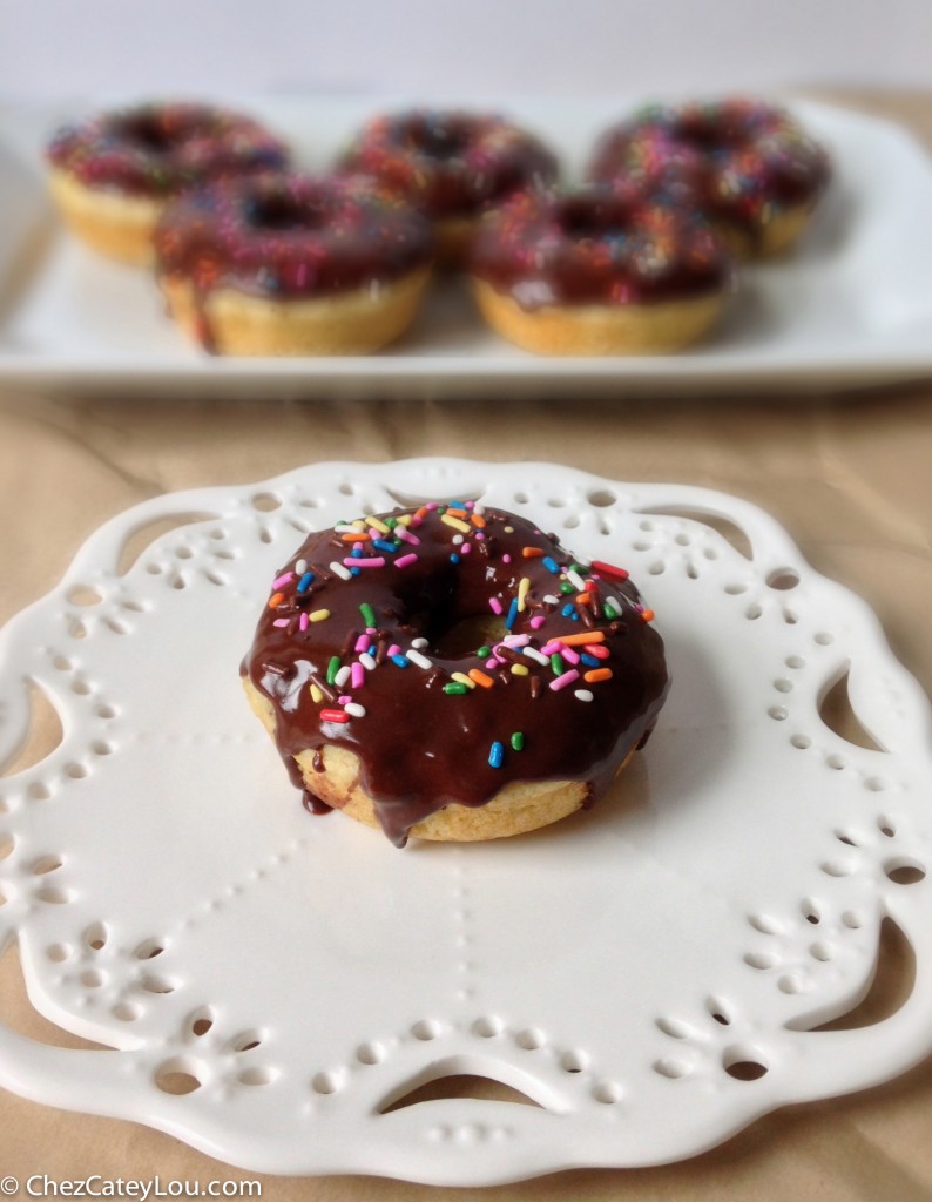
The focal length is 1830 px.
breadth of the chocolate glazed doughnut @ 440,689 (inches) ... 3.1
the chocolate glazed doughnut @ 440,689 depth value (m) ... 0.338
